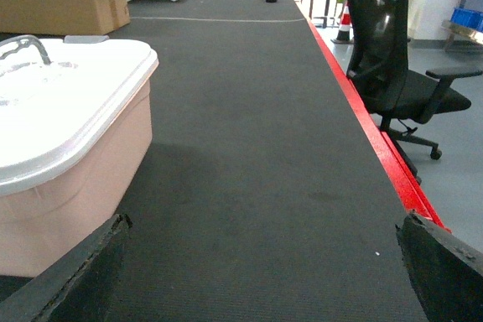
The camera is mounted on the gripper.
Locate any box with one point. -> <42, 182>
